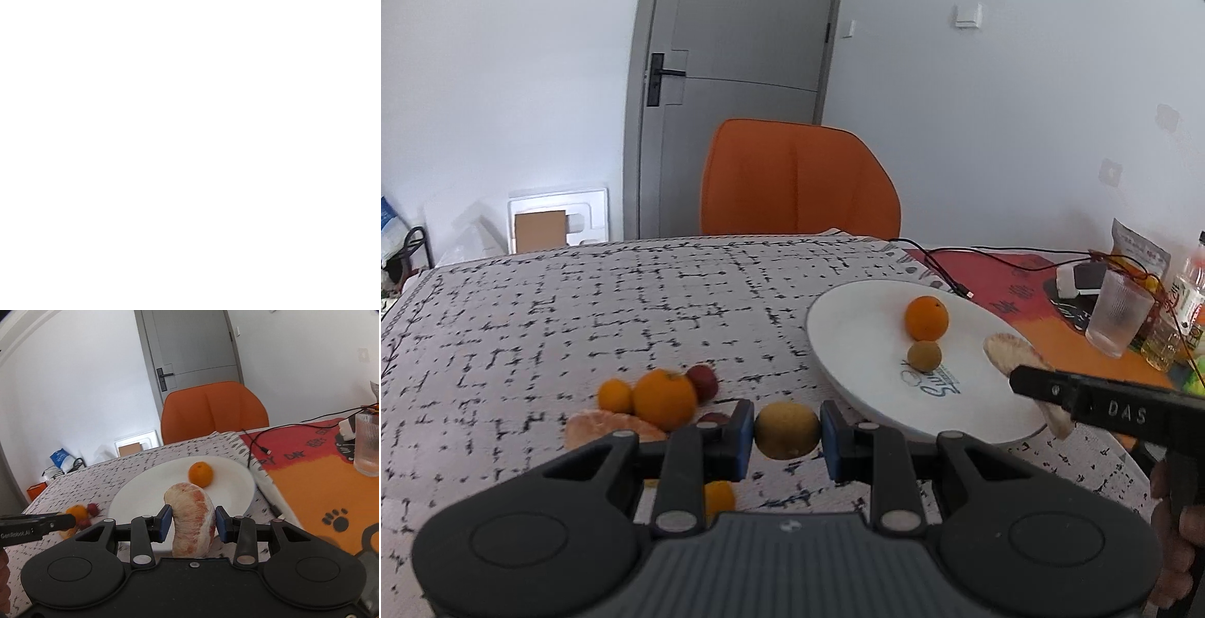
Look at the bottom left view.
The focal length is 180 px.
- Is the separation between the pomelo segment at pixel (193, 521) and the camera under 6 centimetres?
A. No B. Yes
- A
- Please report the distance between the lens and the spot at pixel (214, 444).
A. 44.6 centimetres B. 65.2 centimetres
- A
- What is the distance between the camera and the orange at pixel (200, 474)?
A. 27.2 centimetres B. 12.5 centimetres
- A
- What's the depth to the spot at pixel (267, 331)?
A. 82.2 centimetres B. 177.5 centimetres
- A
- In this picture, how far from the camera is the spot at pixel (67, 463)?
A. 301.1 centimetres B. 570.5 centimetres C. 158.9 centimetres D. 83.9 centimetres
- C
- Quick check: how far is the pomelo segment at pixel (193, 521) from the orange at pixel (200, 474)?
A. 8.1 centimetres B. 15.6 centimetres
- B
